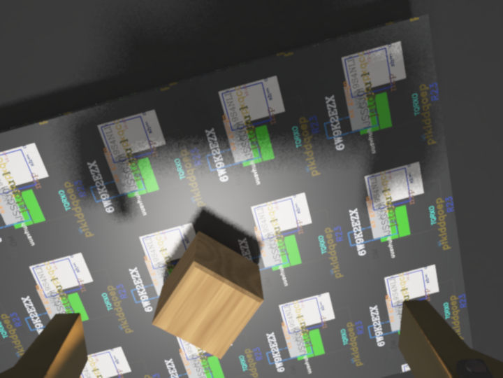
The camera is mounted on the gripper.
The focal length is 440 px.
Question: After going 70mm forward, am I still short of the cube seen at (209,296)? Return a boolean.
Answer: false

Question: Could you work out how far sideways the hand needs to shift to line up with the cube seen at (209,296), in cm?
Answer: left by 1.3cm

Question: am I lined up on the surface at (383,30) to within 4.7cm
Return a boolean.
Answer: false

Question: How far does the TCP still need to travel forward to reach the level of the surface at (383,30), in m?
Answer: approx. 0.069m

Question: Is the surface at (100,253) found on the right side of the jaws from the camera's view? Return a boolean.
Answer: false

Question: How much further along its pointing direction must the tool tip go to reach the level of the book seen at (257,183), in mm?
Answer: approx. 67mm

